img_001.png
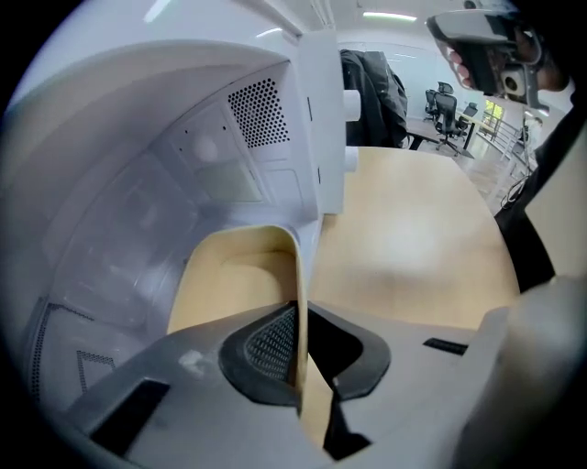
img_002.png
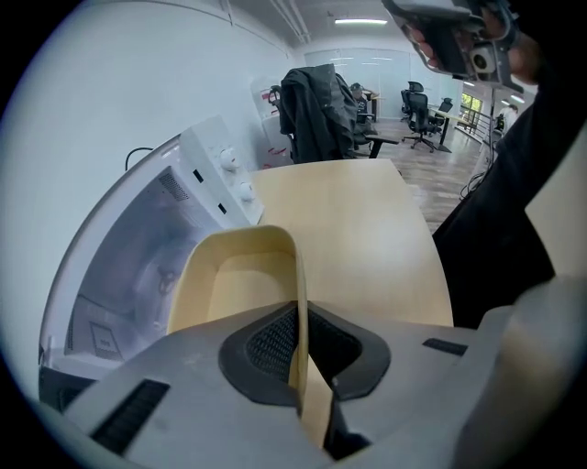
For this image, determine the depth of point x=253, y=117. 117.2 cm
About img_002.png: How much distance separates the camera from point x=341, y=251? 23.9 cm
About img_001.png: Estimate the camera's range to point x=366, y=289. 17.1 cm
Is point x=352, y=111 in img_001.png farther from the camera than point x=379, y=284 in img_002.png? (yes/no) no
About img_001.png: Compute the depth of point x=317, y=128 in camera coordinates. 12.1 cm
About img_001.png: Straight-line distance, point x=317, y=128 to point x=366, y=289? 20.5 cm
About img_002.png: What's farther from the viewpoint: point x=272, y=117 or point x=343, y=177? point x=272, y=117
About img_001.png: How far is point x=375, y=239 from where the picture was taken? 20.8 cm
